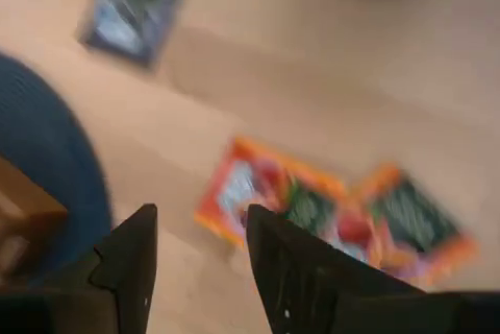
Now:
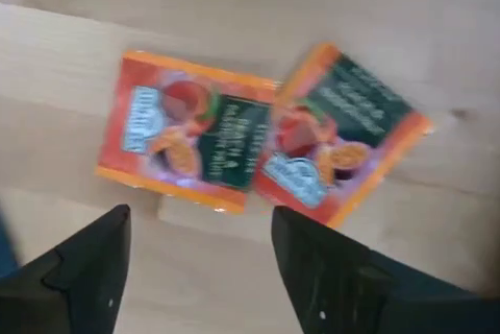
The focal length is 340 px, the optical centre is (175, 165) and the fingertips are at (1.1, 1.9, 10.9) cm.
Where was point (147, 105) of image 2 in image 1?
[241, 177]
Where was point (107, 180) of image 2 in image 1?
[199, 224]
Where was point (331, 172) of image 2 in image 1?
[380, 263]
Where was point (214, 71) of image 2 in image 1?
[297, 164]
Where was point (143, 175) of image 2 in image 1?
[225, 228]
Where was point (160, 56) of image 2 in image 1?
[260, 144]
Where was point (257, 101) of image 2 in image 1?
[327, 195]
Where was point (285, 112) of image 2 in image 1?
[348, 208]
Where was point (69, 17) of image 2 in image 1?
[203, 105]
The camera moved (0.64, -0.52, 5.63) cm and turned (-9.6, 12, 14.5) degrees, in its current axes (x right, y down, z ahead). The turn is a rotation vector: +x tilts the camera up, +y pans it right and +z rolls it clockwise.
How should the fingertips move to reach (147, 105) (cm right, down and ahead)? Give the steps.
Same point in image 1: (241, 177)
Lens distortion: small
With the camera's turn undone = (241, 177) rotated by (9.6, -12, -14.5) degrees = (164, 113)
Parallax in x = 164 - 147 = 17 px
Pixels from centre = 164 - 175 = -11 px
Depth = (focal length · move right - pixels from centre · move ahead) / parallax = (340 · 0.64 - (-11) · 5.63) / 17 = (217.6 - (-61.93)) / 17 = 279.53 / 17 = 16.4 cm
Right of the camera = (x - centre x) · depth / focal length = (147 - 175) · 16.4 / 340 = -1.4 cm
Down from the camera = (y - centre y) · depth / focal length = (105 - 165) · 16.4 / 340 = -2.9 cm
From the fingertips = (right, down, depth) - fingertips = (-1.4, -2.9, 16.4) - (1.1, 1.9, 10.9) = (-2.5, -4.8, 5.5) cm
Is that point where the fingertips would close? no
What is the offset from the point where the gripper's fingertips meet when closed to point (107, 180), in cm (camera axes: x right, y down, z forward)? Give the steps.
Same point in image 1: (199, 224)
Lens distortion: small
With the camera's turn undone = (199, 224) rotated by (9.6, -12, -14.5) degrees = (135, 168)
Parallax in x = 135 - 107 = 28 px
Pixels from centre = 135 - 175 = -40 px
Depth = (focal length · move right - pixels from centre · move ahead) / parallax = (340 · 0.64 - (-40) · 5.63) / 28 = (217.6 - (-225.2)) / 28 = 442.8 / 28 = 15.8 cm
Right of the camera = (x - centre x) · depth / focal length = (107 - 175) · 15.8 / 340 = -3.2 cm
Down from the camera = (y - centre y) · depth / focal length = (180 - 165) · 15.8 / 340 = 0.7 cm
From the fingertips = (right, down, depth) - fingertips = (-3.2, 0.7, 15.8) - (1.1, 1.9, 10.9) = (-4.3, -1.2, 4.9) cm
Is that point where the fingertips would close? no
